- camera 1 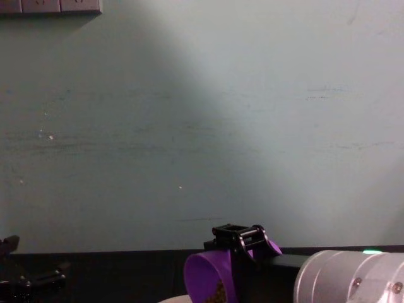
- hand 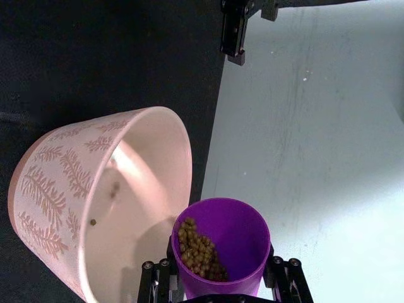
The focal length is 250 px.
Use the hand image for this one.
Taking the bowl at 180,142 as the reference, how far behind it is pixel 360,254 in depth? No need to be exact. 0.47 metres.
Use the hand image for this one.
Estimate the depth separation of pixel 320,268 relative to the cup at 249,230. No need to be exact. 0.54 metres.
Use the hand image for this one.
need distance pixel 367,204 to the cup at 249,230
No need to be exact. 0.69 metres.
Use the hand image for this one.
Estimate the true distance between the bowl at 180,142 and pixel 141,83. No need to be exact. 0.10 metres.
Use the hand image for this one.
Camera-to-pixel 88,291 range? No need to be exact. 0.12 metres.
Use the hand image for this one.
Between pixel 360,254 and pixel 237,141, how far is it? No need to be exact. 0.47 metres.
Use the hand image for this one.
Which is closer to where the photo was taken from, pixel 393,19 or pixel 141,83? Pixel 141,83.
